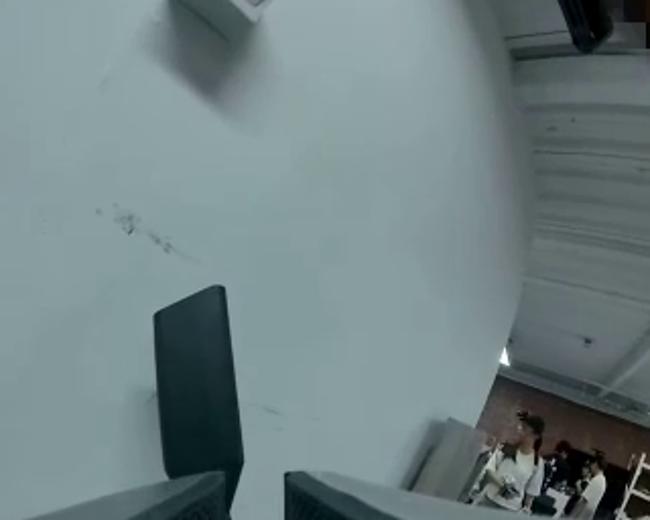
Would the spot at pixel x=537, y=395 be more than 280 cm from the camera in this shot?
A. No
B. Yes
B. Yes
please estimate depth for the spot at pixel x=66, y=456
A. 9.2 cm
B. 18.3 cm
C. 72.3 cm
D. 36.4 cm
B. 18.3 cm
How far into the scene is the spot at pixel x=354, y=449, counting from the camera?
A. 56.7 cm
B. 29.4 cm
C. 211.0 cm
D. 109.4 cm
A. 56.7 cm
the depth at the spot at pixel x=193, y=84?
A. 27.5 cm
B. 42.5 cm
A. 27.5 cm
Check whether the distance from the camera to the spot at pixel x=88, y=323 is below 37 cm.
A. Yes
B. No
A. Yes
